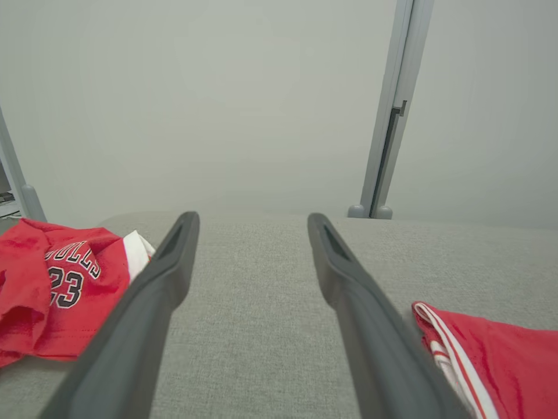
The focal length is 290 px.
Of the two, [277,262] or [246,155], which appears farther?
[246,155]

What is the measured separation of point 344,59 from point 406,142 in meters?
0.237

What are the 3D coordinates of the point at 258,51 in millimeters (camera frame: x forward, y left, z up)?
(600, 45, 339)

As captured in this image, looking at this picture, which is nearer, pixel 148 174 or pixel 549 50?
pixel 549 50

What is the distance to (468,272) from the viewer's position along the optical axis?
0.327 m

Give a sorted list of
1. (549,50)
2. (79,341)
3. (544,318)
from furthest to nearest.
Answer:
1. (549,50)
2. (544,318)
3. (79,341)

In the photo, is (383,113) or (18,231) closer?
(18,231)

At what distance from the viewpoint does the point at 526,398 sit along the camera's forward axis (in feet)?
0.619

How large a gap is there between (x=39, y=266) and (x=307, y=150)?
1.888ft

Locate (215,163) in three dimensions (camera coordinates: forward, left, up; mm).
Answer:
(732, 168, 118)

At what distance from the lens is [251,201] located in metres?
0.777

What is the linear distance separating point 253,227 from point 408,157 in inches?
18.37

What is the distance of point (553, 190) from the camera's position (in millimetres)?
694

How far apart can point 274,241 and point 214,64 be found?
0.457 metres

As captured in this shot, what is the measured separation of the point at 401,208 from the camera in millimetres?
754

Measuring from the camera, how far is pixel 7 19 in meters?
0.590

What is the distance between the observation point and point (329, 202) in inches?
29.95

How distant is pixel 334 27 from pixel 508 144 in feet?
1.536

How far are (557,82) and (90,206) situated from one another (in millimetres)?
1200

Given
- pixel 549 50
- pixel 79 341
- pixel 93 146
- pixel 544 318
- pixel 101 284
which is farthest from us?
pixel 93 146

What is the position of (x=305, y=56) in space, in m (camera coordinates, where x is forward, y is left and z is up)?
(0.599, -0.055, 0.324)

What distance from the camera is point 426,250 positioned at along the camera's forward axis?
0.367 m

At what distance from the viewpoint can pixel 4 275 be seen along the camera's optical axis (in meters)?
0.233
